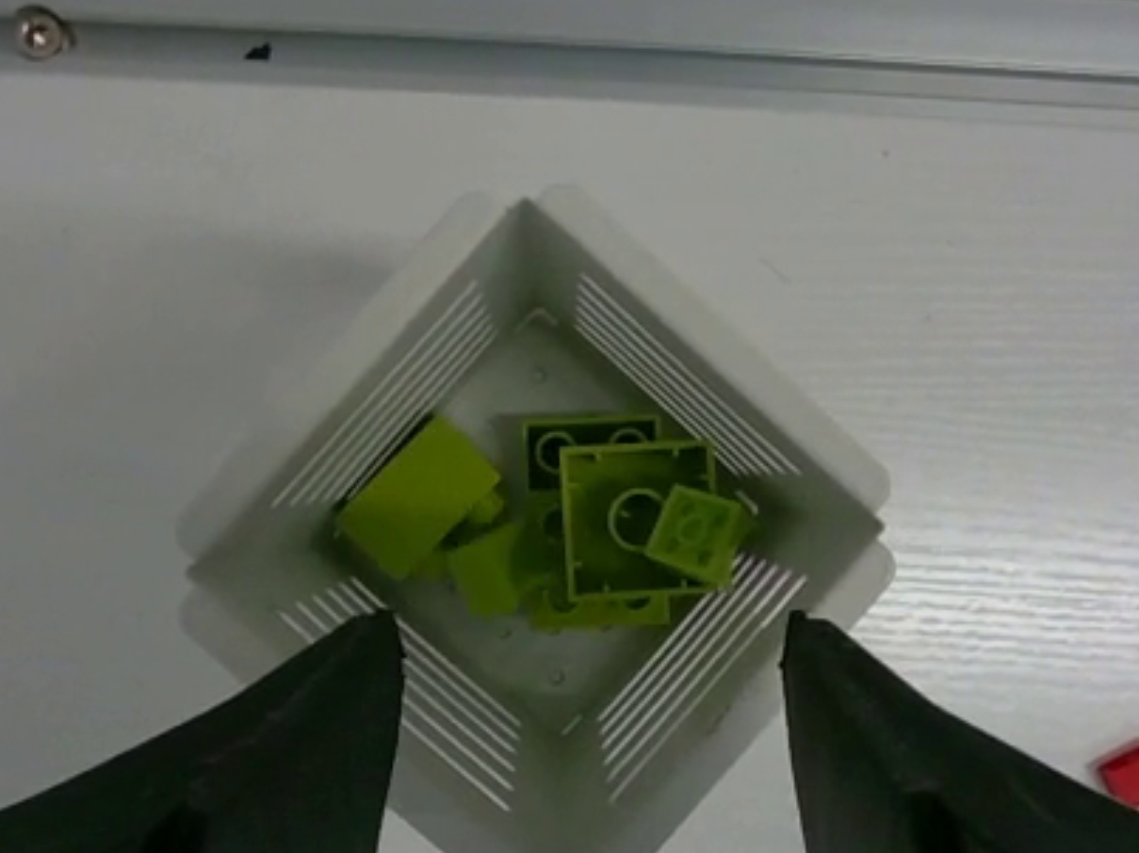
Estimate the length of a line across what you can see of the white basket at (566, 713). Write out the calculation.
True size ≈ 8.3 cm
Edges: (326, 360), (755, 732)
Size in the image = √((755 - 326)² + (732 - 360)²) = 568 px
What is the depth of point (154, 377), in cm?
26.2
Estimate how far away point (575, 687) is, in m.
0.263
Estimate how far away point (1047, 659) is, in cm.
27.9
